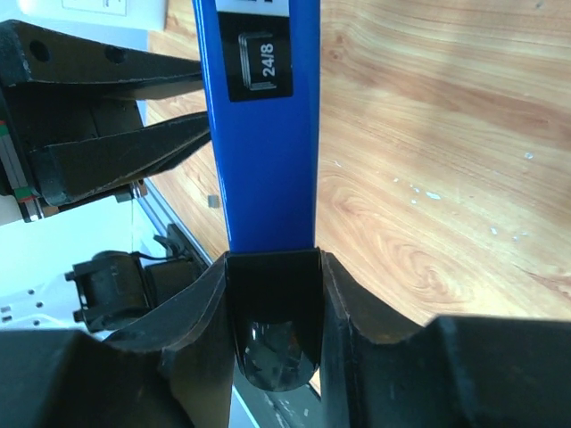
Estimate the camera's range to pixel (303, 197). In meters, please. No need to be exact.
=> 0.11 m
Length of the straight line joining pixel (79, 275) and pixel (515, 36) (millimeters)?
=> 437 mm
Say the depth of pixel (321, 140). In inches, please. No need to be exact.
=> 11 in
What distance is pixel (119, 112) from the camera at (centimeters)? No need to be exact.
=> 19 cm
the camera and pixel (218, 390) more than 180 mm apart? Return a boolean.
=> false
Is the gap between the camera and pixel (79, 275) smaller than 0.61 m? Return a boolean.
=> true
